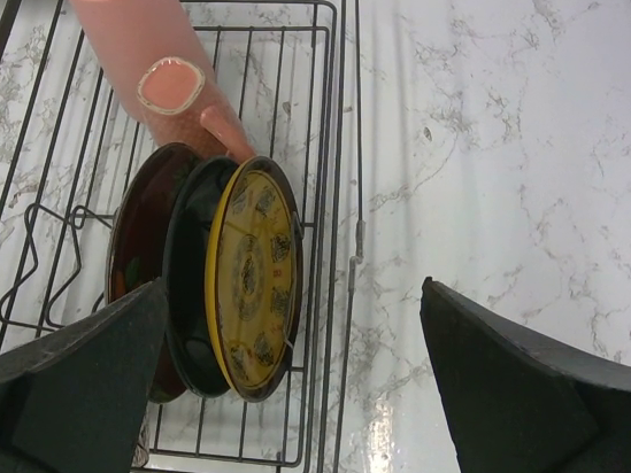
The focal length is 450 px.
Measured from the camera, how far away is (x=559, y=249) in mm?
365

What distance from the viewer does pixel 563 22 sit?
43.1 centimetres

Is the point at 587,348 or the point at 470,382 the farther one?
the point at 587,348

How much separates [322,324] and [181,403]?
0.397ft

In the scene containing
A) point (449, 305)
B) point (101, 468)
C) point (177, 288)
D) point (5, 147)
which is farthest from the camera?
point (5, 147)

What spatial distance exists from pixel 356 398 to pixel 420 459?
0.06 meters

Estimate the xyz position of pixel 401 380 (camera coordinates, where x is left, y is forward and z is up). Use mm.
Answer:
(-64, 338, -107)

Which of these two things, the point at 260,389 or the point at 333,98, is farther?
the point at 333,98

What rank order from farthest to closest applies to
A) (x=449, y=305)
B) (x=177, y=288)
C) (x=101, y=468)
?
(x=177, y=288), (x=449, y=305), (x=101, y=468)

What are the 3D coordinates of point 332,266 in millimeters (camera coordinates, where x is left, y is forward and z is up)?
(-14, 365, -24)

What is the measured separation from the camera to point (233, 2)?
1.469ft

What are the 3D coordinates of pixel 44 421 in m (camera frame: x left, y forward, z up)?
(0.048, 0.077, -0.033)

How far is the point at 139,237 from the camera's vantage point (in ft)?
0.73

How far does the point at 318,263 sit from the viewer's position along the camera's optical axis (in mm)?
366

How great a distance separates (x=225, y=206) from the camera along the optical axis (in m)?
0.23

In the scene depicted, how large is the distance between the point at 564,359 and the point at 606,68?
1.420 feet

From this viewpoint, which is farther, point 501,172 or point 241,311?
point 501,172

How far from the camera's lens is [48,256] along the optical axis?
372 millimetres

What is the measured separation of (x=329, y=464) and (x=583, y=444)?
289mm

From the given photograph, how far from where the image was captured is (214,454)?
12.80 inches

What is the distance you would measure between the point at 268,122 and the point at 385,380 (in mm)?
242

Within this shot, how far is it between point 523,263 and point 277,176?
210 mm

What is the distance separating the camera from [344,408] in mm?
333
